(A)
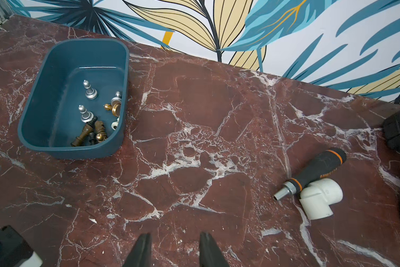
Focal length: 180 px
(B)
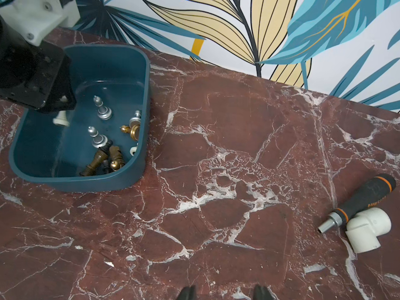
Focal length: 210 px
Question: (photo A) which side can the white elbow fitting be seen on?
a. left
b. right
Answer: b

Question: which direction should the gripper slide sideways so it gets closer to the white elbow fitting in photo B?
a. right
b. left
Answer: a

